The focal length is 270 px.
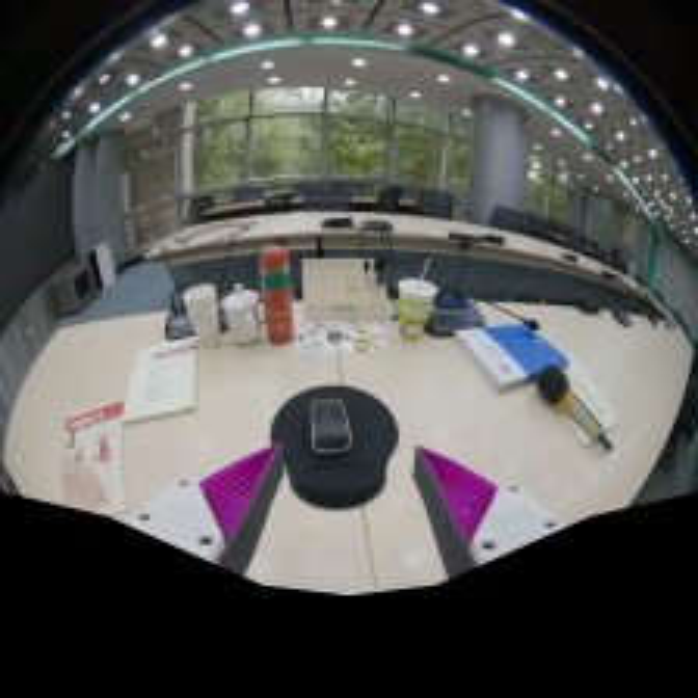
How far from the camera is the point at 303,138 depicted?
3.831 meters

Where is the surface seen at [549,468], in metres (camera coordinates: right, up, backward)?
(0.364, -0.220, -0.353)

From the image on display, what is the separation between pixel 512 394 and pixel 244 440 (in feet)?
1.788

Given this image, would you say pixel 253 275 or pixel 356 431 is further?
pixel 253 275

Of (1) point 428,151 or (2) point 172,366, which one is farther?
(1) point 428,151

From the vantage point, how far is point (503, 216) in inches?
114.99

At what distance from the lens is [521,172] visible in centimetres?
282.4

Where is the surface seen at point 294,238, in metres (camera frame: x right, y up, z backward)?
(-0.350, 0.699, -1.617)

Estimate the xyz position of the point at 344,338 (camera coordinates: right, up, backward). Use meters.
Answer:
(-0.012, 0.024, -0.659)

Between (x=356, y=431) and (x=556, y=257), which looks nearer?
(x=356, y=431)

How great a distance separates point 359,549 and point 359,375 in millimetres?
344

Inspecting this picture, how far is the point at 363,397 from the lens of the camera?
50.0cm

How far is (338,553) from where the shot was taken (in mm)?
273

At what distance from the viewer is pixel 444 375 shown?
1.849 feet

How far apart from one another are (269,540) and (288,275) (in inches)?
19.49

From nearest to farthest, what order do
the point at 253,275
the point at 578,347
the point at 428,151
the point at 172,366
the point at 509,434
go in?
the point at 509,434 < the point at 172,366 < the point at 578,347 < the point at 253,275 < the point at 428,151

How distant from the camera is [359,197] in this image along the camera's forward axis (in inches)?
143.88

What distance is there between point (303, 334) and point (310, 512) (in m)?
0.433

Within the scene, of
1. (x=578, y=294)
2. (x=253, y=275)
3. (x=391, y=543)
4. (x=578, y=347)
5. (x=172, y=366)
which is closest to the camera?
(x=391, y=543)

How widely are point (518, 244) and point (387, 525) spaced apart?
244.2cm

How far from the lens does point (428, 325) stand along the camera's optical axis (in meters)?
0.691

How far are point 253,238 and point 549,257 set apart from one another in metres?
2.391

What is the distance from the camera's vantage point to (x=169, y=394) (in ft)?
1.511
